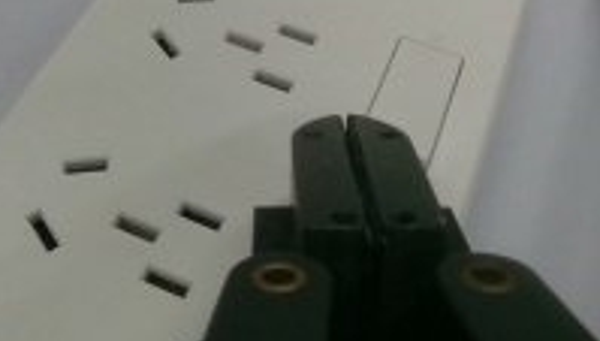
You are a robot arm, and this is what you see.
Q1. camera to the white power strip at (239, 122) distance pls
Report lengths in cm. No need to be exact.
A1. Roughly 12 cm

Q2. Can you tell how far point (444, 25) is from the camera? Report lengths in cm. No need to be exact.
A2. Roughly 14 cm

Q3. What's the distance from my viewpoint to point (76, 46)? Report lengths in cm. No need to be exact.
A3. Roughly 13 cm

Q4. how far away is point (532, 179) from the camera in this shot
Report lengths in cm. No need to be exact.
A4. Roughly 15 cm

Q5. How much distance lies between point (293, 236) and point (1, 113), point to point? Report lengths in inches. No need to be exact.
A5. Roughly 4 in

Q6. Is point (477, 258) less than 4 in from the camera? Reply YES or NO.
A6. YES

